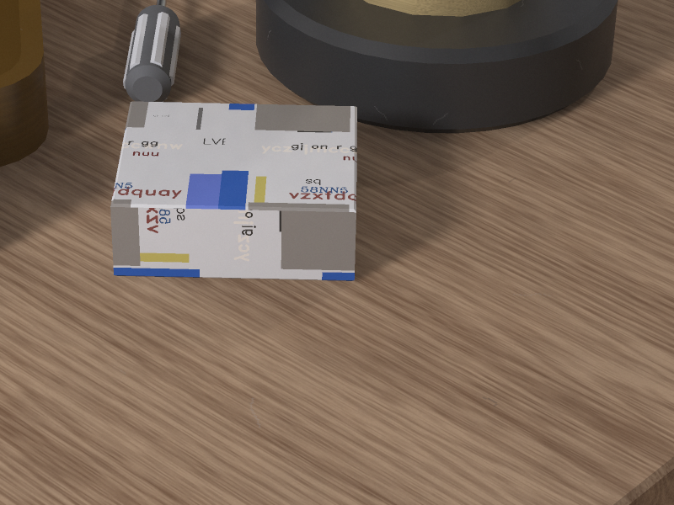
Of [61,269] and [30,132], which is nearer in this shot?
[61,269]

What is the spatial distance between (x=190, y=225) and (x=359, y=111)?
11.5 centimetres

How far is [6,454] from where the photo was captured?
60.7cm

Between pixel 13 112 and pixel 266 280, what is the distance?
118 mm

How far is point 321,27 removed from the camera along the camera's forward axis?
0.759 m

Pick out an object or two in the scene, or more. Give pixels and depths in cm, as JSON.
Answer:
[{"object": "box", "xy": [236, 192], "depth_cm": 67.6}]

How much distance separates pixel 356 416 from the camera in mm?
625

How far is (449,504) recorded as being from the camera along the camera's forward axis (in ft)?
1.942

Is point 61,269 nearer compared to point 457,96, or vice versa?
point 61,269

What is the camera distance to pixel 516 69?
75.2 cm

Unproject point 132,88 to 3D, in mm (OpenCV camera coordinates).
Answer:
(-75, -60, 769)

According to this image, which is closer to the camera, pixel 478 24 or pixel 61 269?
pixel 61 269

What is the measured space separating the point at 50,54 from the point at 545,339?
0.255 m

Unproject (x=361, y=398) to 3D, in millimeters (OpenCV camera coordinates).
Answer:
(7, 44, 632)

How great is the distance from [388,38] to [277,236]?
112mm

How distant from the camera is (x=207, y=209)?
2.193ft

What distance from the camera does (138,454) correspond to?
0.608 metres

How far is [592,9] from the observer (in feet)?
2.536
